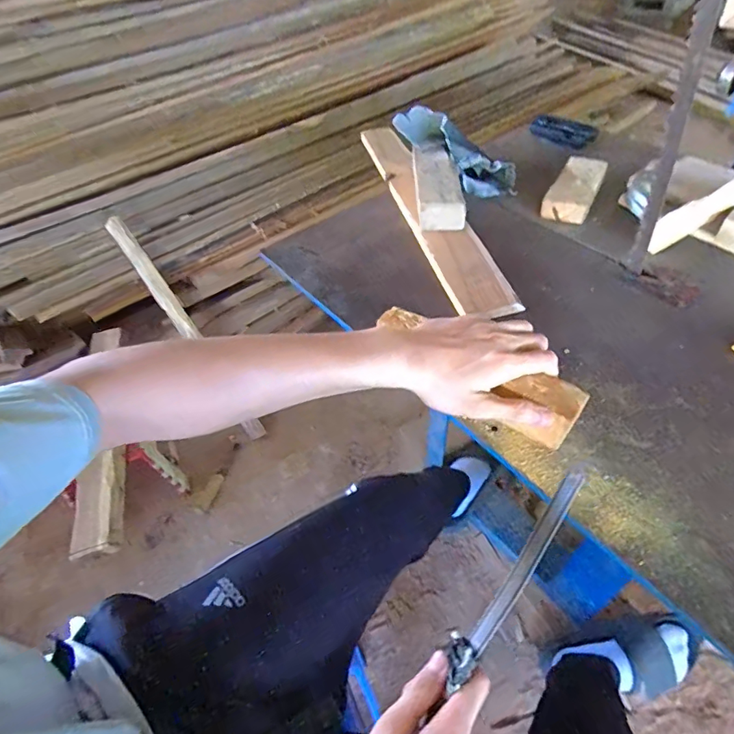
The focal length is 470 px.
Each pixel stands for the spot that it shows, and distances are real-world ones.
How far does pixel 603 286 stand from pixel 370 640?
85.1 cm

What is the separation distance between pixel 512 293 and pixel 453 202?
155mm

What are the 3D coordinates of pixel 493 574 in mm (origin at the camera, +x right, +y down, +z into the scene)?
(280, 457, 1043)

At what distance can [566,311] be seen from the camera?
54.4cm

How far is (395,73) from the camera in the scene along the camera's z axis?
1.612 m

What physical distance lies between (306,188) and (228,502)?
1.002 m

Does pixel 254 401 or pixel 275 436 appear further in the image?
pixel 275 436

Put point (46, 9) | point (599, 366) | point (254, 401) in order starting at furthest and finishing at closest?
point (46, 9), point (599, 366), point (254, 401)

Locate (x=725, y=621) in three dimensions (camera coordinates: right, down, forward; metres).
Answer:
(0.246, 0.175, 0.325)

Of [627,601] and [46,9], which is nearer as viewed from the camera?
[627,601]

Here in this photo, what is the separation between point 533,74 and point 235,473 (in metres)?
1.880

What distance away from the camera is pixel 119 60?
1309mm

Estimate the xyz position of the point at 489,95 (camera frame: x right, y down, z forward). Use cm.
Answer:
(48.1, -106.4, 185.8)

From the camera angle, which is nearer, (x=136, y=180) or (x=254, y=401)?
(x=254, y=401)

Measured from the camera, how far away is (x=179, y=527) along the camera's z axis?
116.4cm

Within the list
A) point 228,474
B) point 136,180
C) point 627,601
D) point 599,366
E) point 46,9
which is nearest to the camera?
point 599,366

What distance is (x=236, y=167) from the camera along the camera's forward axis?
1496mm

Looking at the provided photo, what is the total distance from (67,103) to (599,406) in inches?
60.07

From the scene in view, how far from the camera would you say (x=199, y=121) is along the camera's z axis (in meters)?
1.448

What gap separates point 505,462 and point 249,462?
1.018 metres

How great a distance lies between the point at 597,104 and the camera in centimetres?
206.4

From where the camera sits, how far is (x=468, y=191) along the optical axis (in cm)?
72.4

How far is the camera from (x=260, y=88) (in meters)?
1.501
